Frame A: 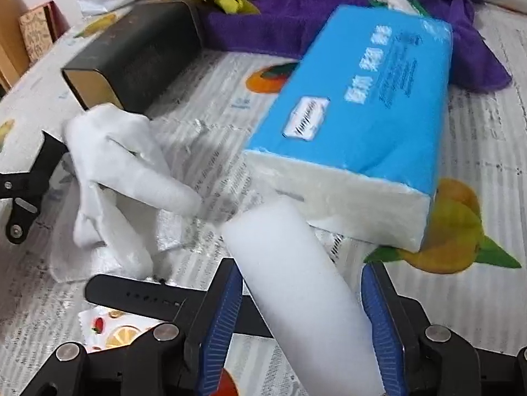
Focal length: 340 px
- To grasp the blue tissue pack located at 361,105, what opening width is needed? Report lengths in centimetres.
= 9
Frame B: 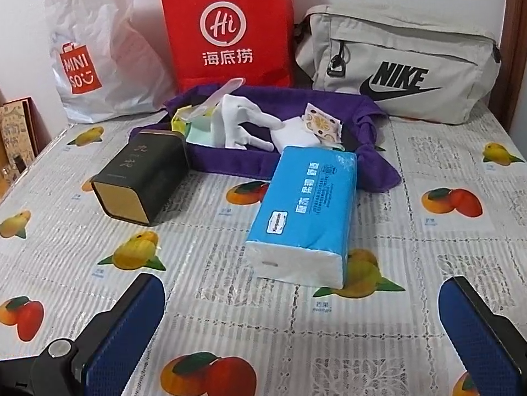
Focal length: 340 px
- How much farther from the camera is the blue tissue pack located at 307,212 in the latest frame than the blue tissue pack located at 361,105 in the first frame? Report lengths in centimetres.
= 16
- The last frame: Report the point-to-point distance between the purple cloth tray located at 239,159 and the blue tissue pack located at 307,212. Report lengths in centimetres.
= 17
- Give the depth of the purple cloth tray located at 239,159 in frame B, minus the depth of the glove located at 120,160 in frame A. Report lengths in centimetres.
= 27
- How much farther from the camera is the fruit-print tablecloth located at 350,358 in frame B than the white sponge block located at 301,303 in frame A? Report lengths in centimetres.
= 16
